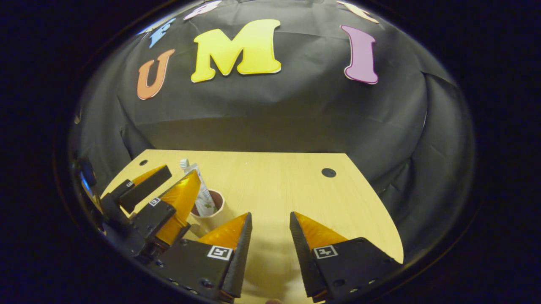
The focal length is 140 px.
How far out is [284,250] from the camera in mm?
221

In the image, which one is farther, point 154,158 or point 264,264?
point 154,158

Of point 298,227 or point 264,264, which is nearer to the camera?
point 298,227

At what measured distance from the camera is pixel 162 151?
0.606 metres

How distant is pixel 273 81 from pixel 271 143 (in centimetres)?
26.2

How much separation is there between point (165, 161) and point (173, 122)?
208 mm

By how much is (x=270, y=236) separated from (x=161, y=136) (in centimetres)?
70.0

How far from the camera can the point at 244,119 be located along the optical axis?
46.7cm

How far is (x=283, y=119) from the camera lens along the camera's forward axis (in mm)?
459

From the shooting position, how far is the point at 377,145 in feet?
1.591

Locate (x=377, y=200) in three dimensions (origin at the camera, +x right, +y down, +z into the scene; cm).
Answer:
(32.6, 11.9, 30.9)

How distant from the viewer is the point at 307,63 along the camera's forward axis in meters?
0.318

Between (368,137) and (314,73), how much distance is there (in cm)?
36.5

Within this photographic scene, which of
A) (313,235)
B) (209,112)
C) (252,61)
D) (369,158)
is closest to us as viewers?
(313,235)

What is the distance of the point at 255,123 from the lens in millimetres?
476

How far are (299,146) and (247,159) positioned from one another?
0.209m

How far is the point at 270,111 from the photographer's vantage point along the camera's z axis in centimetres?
44.2

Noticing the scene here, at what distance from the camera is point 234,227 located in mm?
115

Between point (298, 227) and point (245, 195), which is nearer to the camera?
point (298, 227)

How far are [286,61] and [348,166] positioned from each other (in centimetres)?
47.5

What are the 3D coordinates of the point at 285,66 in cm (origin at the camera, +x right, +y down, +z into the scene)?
(5.4, -35.4, 33.5)

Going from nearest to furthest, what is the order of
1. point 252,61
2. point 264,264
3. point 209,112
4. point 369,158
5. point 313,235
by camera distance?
point 313,235 → point 264,264 → point 252,61 → point 209,112 → point 369,158

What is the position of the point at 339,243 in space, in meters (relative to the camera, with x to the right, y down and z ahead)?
(0.048, 0.061, 0.072)
